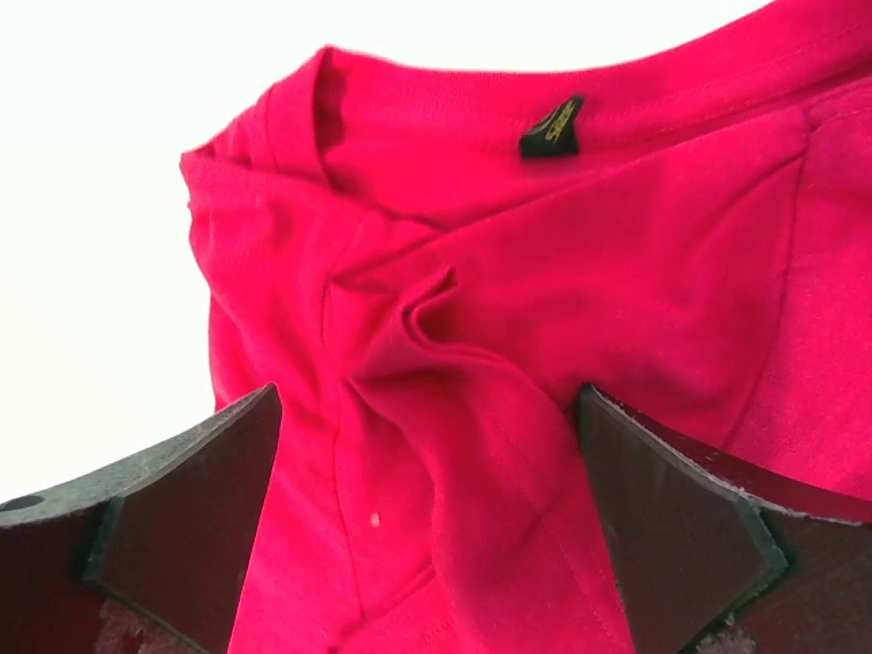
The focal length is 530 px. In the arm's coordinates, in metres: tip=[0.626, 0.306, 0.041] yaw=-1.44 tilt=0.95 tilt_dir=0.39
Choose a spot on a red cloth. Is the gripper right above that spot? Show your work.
Red cloth: at (428, 285)
Spot straight below the gripper: (426, 402)
Gap right in the image ≈ 0.001 m
Gap up in the image ≈ 0.033 m
Image right, in the arm's axes = (cos(yaw), sin(yaw)) = (cos(-1.44), sin(-1.44)) = (0.130, -0.991)
Image up, in the arm's axes = (-sin(yaw), cos(yaw)) = (0.991, 0.130)
Move = gap right × image right + gap up × image up = 0.001 × (0.130, -0.991) + 0.033 × (0.991, 0.130) = (0.033, 0.003) m
New position = tip + move = (0.626, 0.306) + (0.033, 0.003) = (0.659, 0.309) m
Distance to move = √(0.033² + 0.003²) = 0.033 m
Lined up (within 0.02 m)? 0.033 ≥ 0.02, so no
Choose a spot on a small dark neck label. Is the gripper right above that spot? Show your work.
Small dark neck label: at (549, 136)
Spot straight below the gripper: (426, 402)
Gap right in the image ≈ 0.034 m
Gap up in the image ≈ 0.073 m
Image right, in the arm's axes = (cos(yaw), sin(yaw)) = (cos(-1.44), sin(-1.44)) = (0.130, -0.991)
Image up, in the arm's axes = (-sin(yaw), cos(yaw)) = (0.991, 0.130)
Move = gap right × image right + gap up × image up = 0.034 × (0.130, -0.991) + 0.073 × (0.991, 0.130) = (0.077, -0.024) m
New position = tip + move = (0.626, 0.306) + (0.077, -0.024) = (0.703, 0.282) m
Distance to move = √(0.077² + (-0.024)²) = 0.081 m
Lined up (within 0.02 m)? 0.081 ≥ 0.02, so no
